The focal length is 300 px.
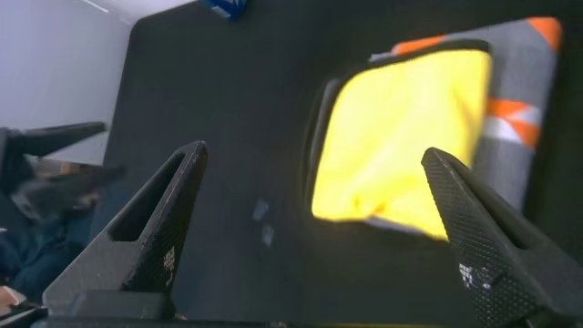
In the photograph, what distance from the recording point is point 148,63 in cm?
71.2

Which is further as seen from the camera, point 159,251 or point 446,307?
point 446,307

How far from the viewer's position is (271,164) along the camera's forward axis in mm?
431

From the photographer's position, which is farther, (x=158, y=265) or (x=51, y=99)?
(x=51, y=99)

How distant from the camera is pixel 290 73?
1.434 ft

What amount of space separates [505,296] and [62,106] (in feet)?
2.922

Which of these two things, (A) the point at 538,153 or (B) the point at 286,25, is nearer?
(A) the point at 538,153

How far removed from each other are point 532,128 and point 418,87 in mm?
97

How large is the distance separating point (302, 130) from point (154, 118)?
402 millimetres

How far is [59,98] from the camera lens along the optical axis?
701mm

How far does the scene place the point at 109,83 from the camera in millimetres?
772

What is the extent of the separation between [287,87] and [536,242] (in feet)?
1.280

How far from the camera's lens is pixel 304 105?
41.3 cm

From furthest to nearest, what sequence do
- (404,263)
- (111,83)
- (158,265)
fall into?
(111,83) > (404,263) > (158,265)

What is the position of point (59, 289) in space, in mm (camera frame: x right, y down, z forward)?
(-51, 27, 65)

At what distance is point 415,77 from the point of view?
0.815 ft

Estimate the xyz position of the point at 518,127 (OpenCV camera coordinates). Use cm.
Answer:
(18.7, -3.3, 23.9)

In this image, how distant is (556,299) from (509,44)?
25.4 cm

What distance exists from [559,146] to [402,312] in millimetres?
207

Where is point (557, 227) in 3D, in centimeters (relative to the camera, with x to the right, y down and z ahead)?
(21.8, 4.9, 23.8)

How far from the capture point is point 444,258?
284 mm

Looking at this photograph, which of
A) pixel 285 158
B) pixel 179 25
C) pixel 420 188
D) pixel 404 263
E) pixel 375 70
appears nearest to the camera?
pixel 420 188

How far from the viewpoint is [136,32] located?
0.792 meters
